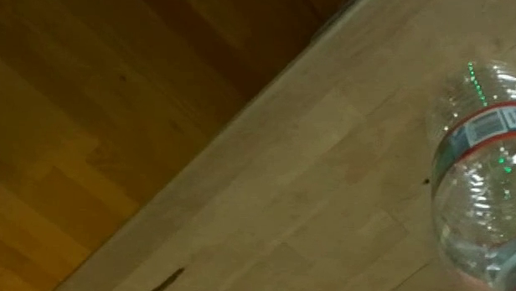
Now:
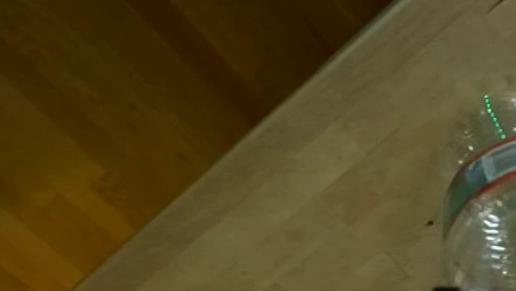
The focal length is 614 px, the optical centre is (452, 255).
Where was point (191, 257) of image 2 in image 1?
[203, 220]
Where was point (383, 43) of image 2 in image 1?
[377, 10]
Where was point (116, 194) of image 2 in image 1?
[111, 166]
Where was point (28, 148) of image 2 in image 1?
[20, 121]
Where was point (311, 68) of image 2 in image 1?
[299, 32]
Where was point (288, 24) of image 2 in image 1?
out of view
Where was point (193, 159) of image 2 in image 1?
[186, 128]
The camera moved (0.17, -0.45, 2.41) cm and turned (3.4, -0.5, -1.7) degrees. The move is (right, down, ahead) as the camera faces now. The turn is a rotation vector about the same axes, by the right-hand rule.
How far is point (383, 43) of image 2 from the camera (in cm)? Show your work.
Same point in image 1: (377, 10)
Lens distortion: small
Without the rotation = (377, 10) rotated by (-3.4, 0.5, 1.7) degrees = (391, 50)
Disparity in x = 391 - 383 = 8 px, too small to triangulate
Estimated depth ≈ 29.6 cm
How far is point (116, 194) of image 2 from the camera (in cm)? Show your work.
Same point in image 1: (111, 166)
Lens distortion: small
Without the rotation = (111, 166) rotated by (-3.4, 0.5, 1.7) degrees = (123, 193)
Disparity in x = 123 - 116 = 7 px, too small to triangulate
Estimated depth ≈ 124.1 cm
